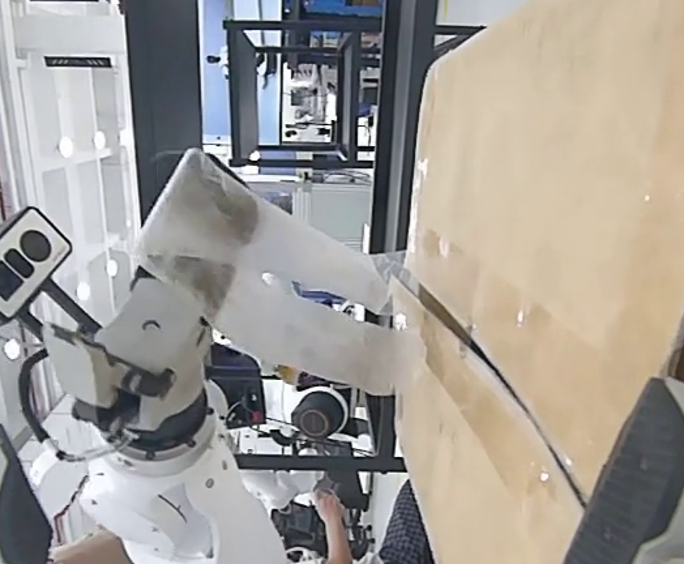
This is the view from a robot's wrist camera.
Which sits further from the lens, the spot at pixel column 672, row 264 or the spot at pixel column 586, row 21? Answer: spot at pixel column 586, row 21
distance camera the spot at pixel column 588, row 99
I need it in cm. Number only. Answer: 15.1
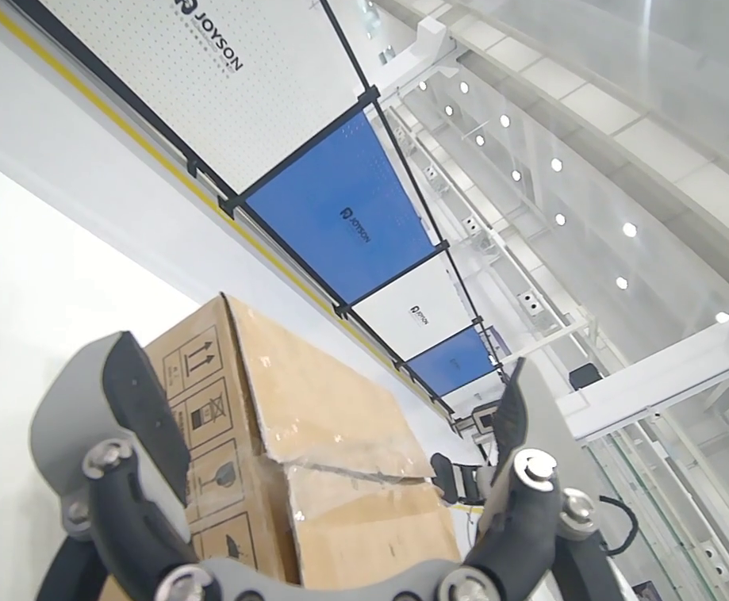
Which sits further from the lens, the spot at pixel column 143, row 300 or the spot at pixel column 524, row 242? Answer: spot at pixel column 524, row 242
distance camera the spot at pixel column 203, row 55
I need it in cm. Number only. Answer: 193.2
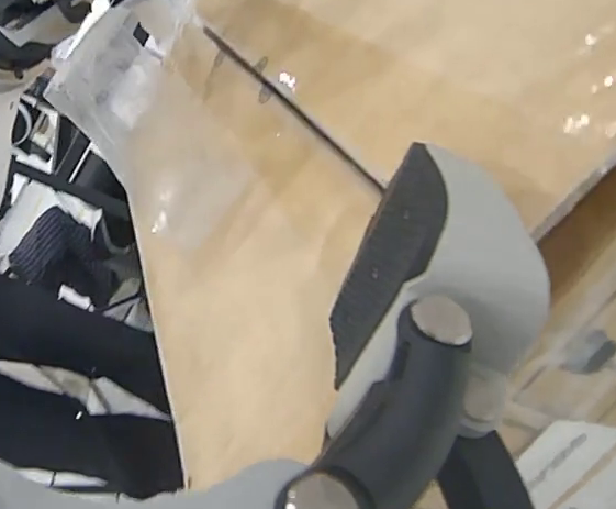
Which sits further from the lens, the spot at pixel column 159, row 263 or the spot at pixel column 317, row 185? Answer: spot at pixel column 159, row 263
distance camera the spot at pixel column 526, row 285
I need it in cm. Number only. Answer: 9.1
